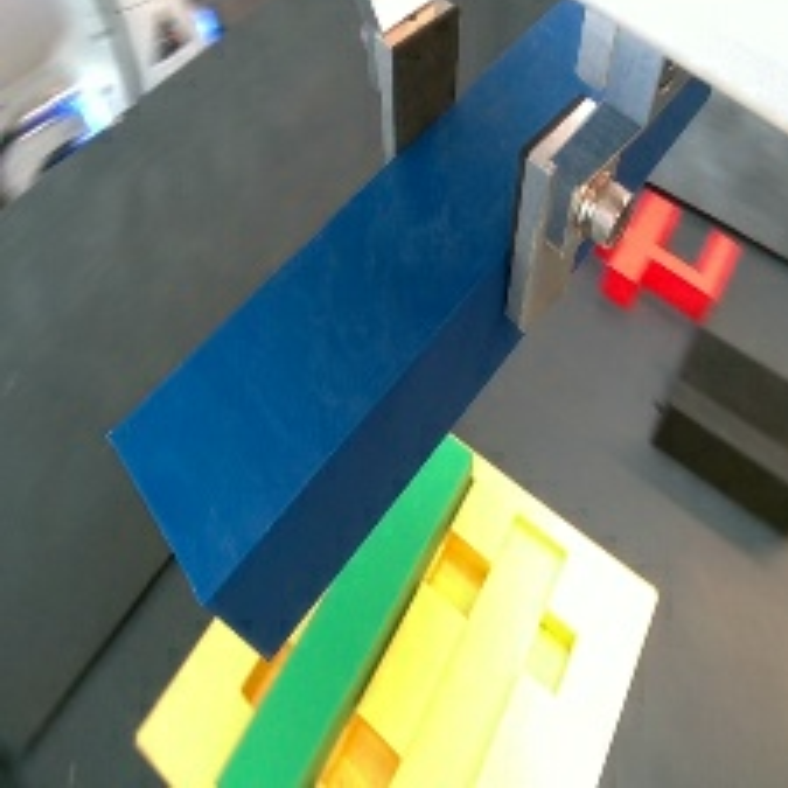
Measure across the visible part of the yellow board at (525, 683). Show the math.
True size ≈ 13.2 cm
Edges: (403, 623), (613, 727)
Size in pixels = sqrt((613 - 403)^2 + (727 - 623)^2) = 234 px
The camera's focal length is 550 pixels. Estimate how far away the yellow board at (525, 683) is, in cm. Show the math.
Depth = focal length * true size / size in pixels = 550 * 13.2 / 234 = 31.0 cm
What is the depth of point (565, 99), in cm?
17.4
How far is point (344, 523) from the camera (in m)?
0.135
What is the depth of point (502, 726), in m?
0.318
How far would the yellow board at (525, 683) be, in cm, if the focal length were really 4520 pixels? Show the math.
Depth = focal length * true size / size in pixels = 4520 * 13.2 / 234 = 255.0 cm
